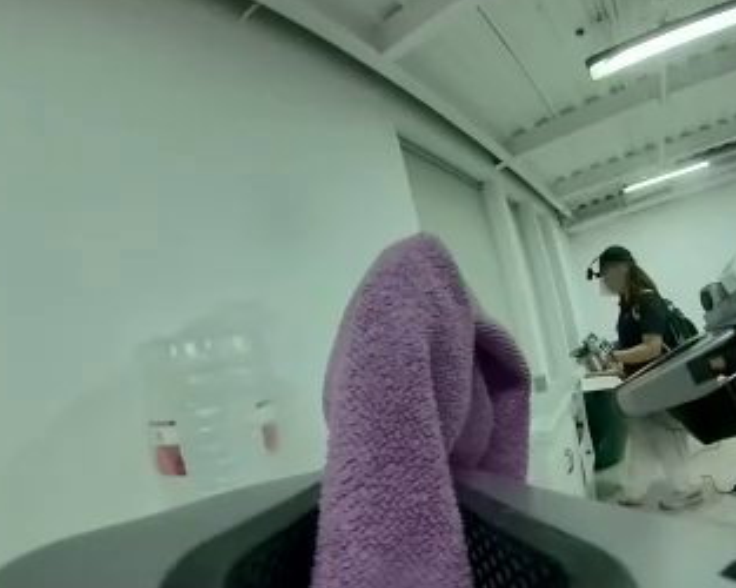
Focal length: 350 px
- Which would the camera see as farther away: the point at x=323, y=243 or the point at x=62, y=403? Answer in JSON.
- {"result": "point at x=323, y=243"}
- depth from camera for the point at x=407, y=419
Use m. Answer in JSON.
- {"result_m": 0.08}
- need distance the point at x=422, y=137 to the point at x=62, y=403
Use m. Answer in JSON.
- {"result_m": 2.51}
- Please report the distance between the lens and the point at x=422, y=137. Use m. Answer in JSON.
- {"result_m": 2.44}
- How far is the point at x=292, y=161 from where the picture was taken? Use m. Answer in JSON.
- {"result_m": 1.36}
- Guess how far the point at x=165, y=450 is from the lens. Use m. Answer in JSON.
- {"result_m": 0.57}
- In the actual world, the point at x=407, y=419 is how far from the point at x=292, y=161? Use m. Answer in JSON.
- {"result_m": 1.43}
